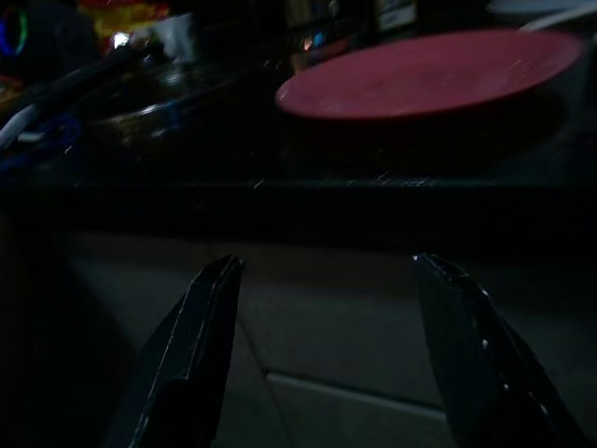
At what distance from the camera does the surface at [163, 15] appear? 68.4 centimeters
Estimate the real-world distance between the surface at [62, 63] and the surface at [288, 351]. 57.1 centimeters
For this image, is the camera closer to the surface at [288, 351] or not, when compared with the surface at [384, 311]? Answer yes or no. no
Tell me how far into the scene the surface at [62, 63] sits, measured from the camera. 59.4 centimeters
